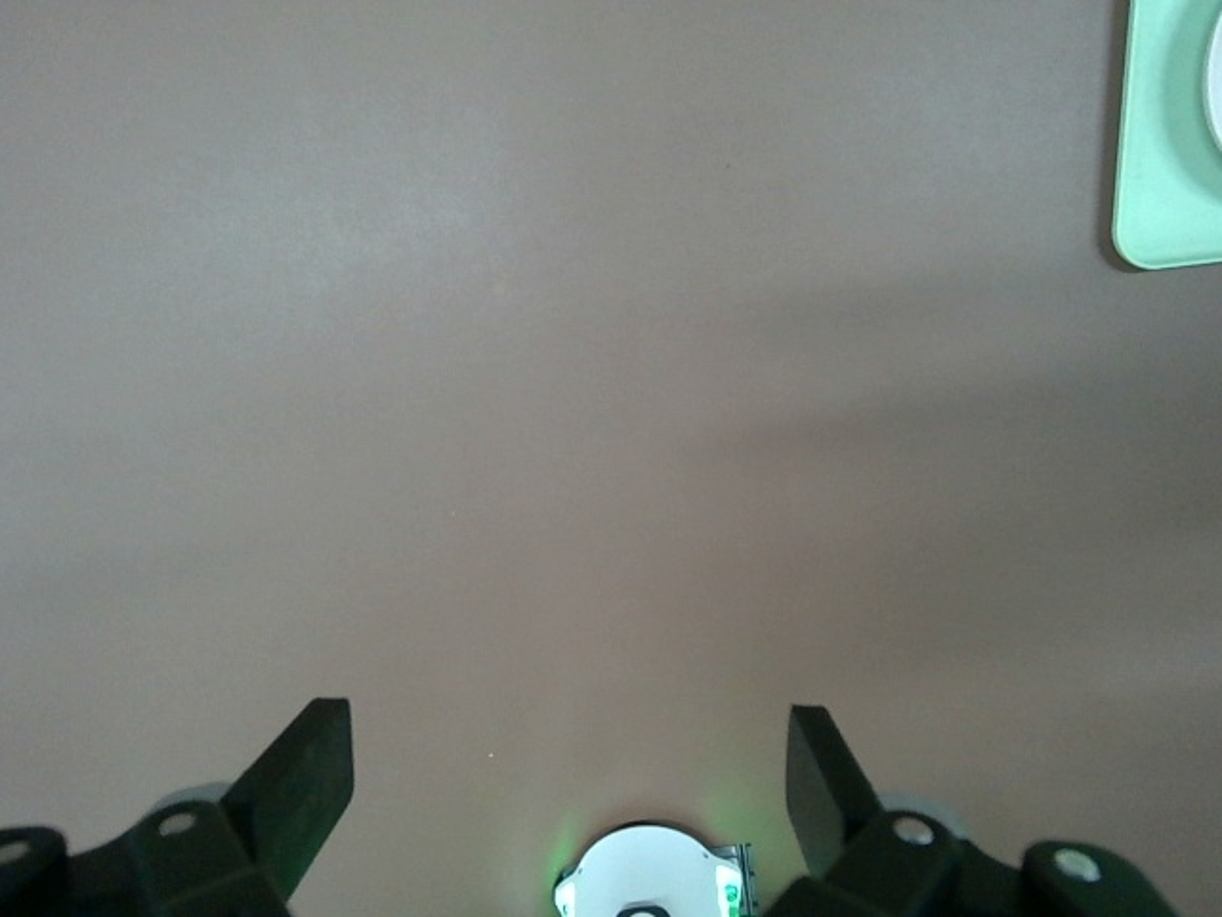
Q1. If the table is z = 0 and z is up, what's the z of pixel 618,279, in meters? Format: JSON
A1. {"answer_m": 0.000}

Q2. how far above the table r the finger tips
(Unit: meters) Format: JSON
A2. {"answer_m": 0.461}

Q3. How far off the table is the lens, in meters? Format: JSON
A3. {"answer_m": 0.602}

